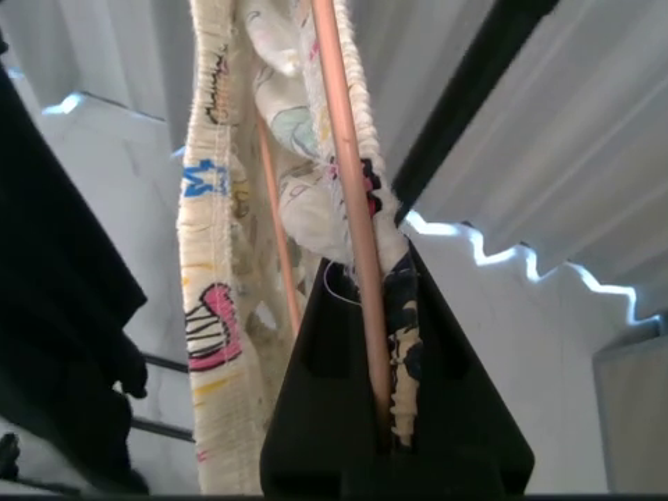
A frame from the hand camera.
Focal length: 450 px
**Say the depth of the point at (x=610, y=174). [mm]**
1074 millimeters.

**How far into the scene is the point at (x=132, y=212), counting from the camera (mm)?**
Estimated at 1259 millimeters.

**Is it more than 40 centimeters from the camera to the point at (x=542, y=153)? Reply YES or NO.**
YES

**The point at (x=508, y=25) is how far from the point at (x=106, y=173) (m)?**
Close to 1.335 meters.

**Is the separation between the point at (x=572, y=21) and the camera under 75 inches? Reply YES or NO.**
YES

